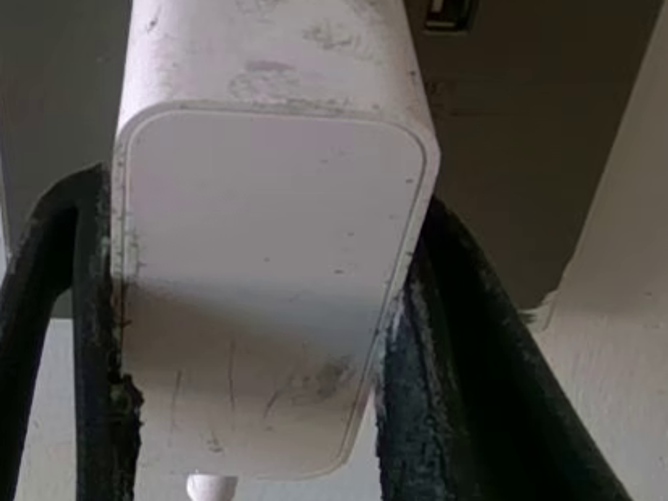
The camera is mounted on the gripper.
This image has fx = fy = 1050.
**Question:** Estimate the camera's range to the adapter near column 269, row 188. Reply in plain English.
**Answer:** I'd estimate 10.0 cm.

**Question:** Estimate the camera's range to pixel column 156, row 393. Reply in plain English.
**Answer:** I'd estimate 11.6 cm.

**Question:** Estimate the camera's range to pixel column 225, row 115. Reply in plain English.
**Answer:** I'd estimate 9.5 cm.

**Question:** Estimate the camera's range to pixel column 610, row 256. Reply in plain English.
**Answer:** I'd estimate 17.1 cm.

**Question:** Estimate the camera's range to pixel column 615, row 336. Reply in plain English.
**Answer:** I'd estimate 18.1 cm.

